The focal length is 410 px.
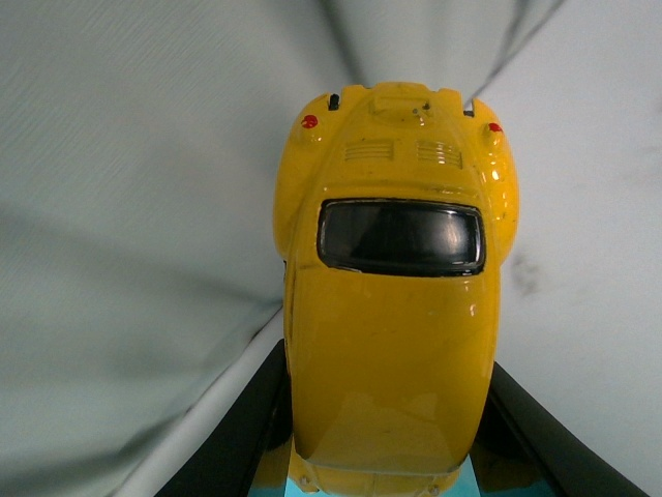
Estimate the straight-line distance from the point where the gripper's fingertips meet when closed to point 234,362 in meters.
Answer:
0.285

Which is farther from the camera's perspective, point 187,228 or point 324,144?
point 187,228

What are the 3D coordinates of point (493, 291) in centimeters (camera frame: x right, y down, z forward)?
(2.7, 0.6, 6.9)

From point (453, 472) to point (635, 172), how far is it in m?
0.322

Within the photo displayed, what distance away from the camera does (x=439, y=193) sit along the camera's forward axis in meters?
0.067

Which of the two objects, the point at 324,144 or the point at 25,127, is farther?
the point at 25,127

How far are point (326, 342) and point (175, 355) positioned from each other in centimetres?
22.8

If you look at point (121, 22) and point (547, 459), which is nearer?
point (547, 459)

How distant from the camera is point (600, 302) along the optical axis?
28.8 centimetres

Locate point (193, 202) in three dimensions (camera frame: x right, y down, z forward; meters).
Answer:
(-0.057, -0.022, 0.172)

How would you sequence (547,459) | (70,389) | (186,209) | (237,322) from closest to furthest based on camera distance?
(547,459) < (186,209) < (70,389) < (237,322)

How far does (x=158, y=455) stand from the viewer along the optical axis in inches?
14.24

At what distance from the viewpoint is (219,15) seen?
127 mm

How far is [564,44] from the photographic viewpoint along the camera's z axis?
35.6 centimetres

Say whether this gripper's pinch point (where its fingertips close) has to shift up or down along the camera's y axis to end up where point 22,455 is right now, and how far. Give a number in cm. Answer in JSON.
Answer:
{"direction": "down", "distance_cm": 8.3}

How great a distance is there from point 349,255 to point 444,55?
221 mm

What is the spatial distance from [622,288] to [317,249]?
30.1 cm

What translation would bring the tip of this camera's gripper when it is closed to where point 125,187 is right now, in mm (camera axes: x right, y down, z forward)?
(-80, -44, 41)

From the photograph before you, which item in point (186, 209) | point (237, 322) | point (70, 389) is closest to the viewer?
point (186, 209)

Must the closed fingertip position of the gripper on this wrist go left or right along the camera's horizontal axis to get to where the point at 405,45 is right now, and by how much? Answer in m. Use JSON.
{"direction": "right", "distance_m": 0.028}

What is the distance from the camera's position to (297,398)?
0.238 ft

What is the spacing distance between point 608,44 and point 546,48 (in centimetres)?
4.6

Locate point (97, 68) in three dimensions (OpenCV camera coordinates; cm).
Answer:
(-6.3, -5.0, 11.1)

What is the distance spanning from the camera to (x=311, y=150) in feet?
0.245

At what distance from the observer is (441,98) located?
0.077 metres

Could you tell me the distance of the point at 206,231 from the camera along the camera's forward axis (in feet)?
0.628

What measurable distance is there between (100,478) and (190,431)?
0.074 metres
